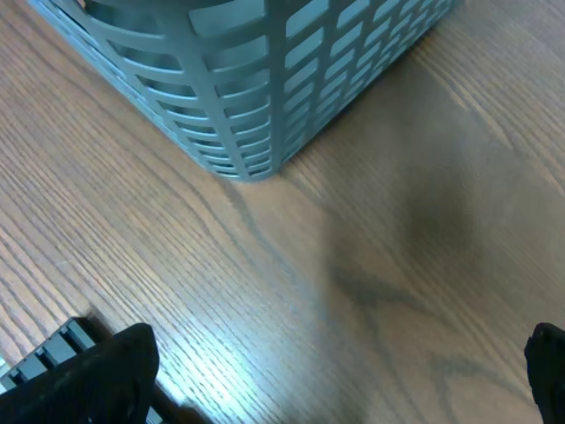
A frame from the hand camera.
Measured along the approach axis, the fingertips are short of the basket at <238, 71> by 108 millimetres.
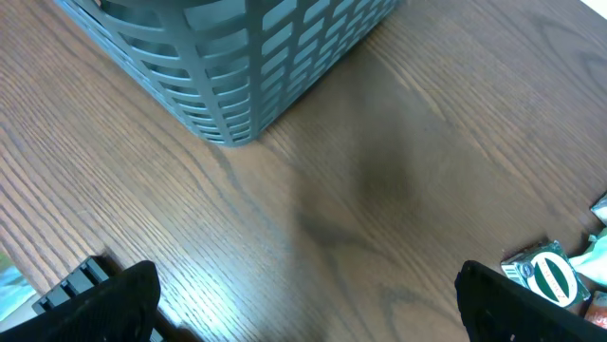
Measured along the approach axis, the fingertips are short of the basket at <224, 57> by 108 millimetres.
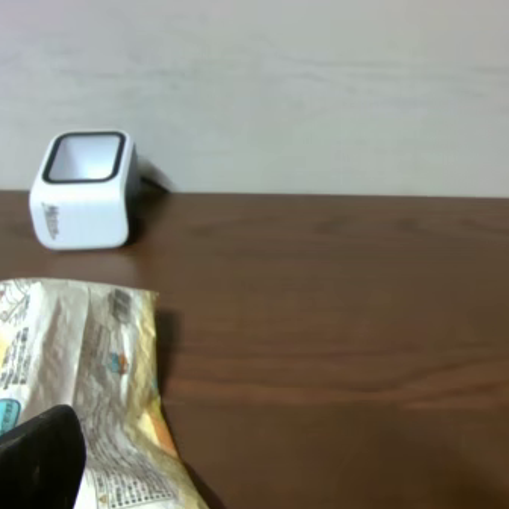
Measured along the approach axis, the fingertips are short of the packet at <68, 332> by 157 millimetres.
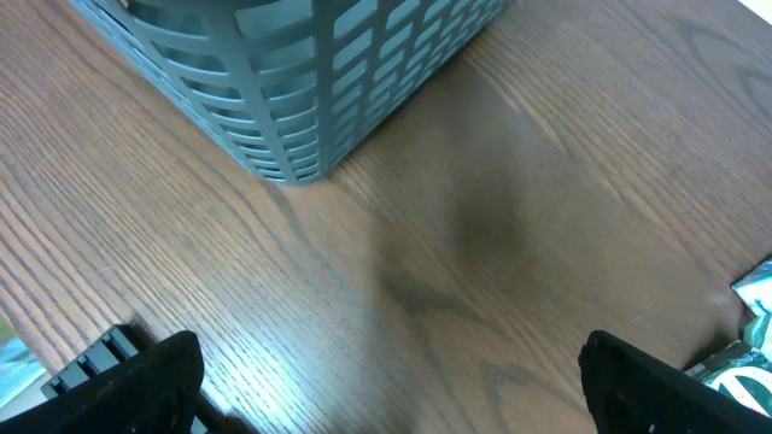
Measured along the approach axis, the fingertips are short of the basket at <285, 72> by 96 millimetres.
